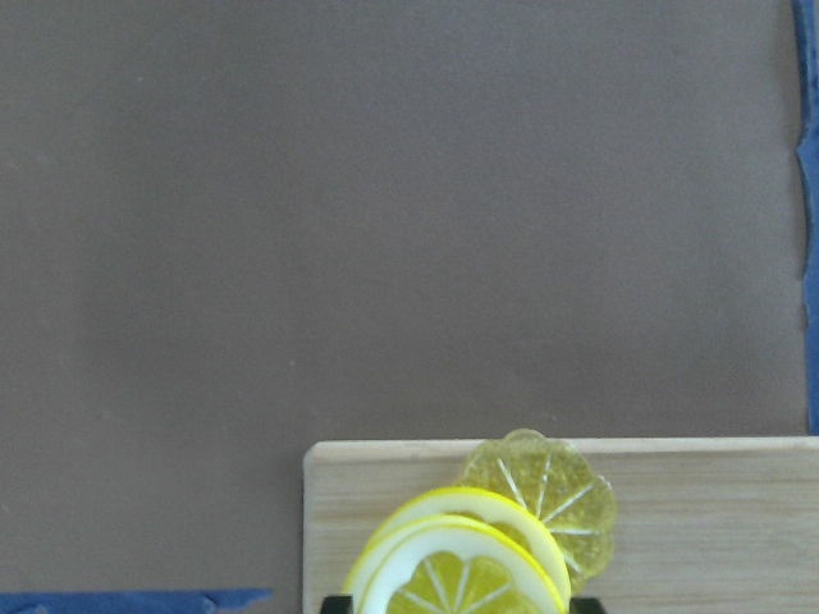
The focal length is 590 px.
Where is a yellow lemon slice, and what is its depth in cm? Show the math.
Pixel: (532, 470)
Endpoints: (491, 440), (611, 557)
Size in pixels = sqrt((611 - 491)^2 + (557 - 440)^2) = 168 px
True size ≈ 4.7 cm
Depth = focal length * true size / size in pixels = 590 * 4.7 / 168 = 16.5 cm
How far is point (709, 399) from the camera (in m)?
0.19
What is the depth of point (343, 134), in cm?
19.6
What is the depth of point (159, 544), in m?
0.19
